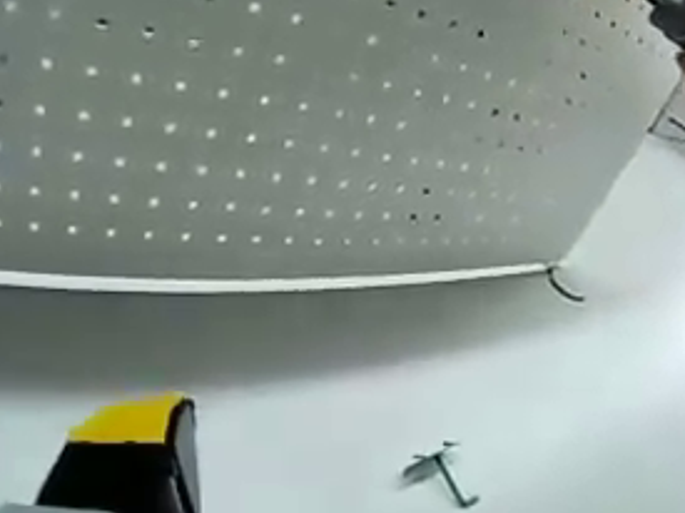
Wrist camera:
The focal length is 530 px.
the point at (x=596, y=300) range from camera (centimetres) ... 57.3
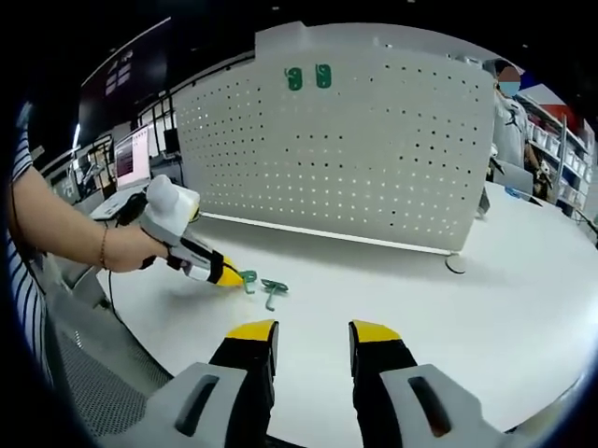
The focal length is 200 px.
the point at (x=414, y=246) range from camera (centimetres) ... 36.0
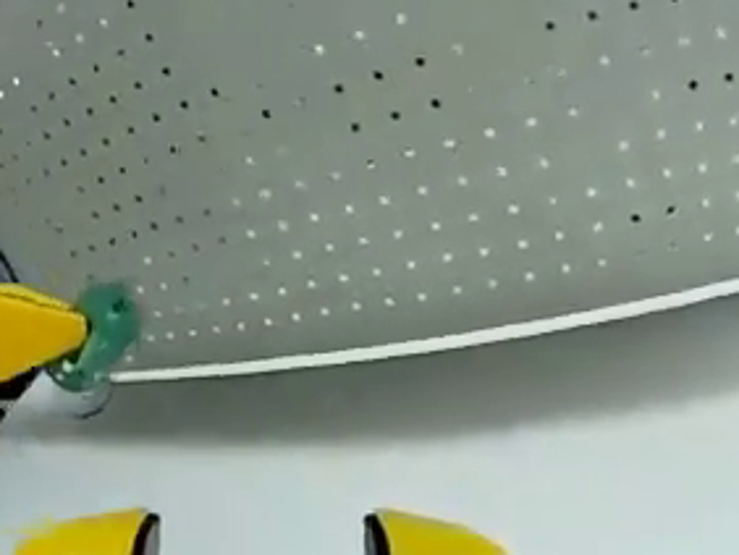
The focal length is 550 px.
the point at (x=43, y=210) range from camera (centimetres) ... 41.5
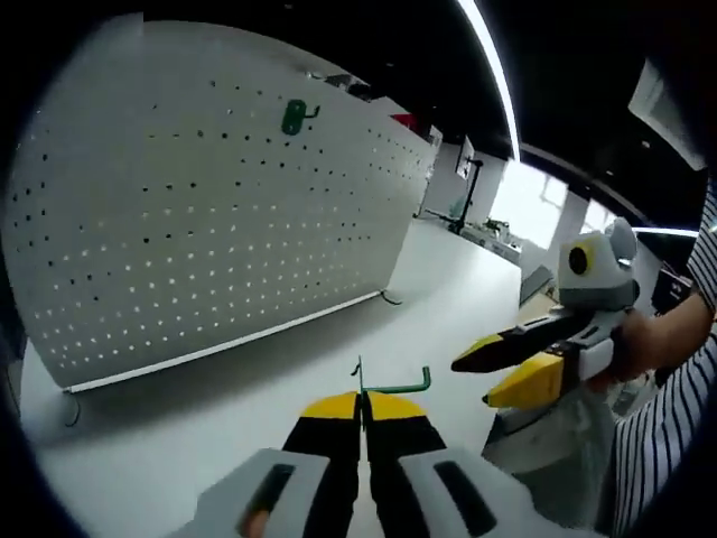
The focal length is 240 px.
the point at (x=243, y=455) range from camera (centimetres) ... 17.7
